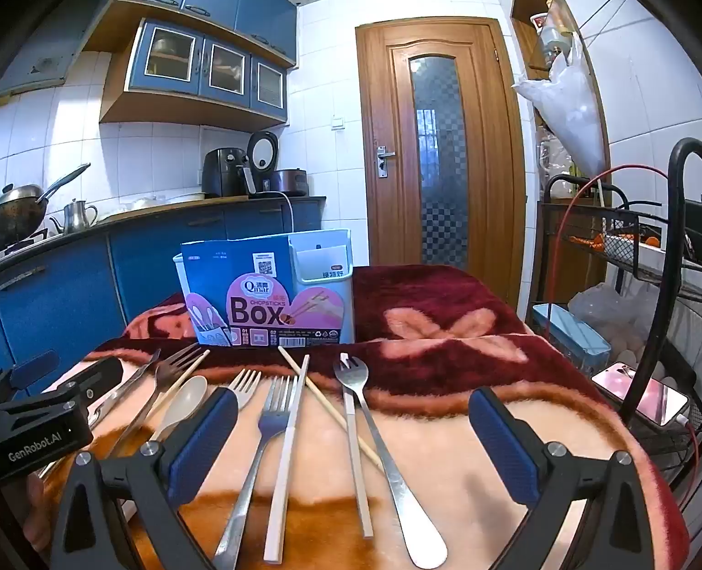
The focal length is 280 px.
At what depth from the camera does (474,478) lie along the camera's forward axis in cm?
11.3

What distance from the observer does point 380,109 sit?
1.332 metres

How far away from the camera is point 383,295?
40.8cm

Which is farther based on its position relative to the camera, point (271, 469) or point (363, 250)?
point (363, 250)

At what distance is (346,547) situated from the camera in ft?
0.268

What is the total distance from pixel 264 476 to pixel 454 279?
1.382 feet

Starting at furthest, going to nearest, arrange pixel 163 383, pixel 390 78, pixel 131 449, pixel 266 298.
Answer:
pixel 390 78 → pixel 266 298 → pixel 163 383 → pixel 131 449

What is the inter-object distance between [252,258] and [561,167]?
124.8 cm

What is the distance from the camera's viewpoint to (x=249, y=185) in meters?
1.197

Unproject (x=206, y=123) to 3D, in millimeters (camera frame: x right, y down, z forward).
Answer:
(-806, -937, 1243)

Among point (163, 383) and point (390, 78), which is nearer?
point (163, 383)

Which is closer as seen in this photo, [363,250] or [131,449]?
[131,449]

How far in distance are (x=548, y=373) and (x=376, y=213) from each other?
4.621ft

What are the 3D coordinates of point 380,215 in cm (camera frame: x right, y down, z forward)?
(15.9, -38.4, 151.5)

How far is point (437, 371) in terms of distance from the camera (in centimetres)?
21.6

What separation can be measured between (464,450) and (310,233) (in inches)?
9.94

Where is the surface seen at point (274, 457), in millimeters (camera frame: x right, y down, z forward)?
(-46, 101, 138)

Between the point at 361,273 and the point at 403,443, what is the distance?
412mm

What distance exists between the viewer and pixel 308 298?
0.851ft

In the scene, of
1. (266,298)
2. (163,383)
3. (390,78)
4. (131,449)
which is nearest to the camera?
(131,449)

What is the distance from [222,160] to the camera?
1127 millimetres

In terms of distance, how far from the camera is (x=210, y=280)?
0.253m

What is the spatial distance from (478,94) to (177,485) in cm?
168.3
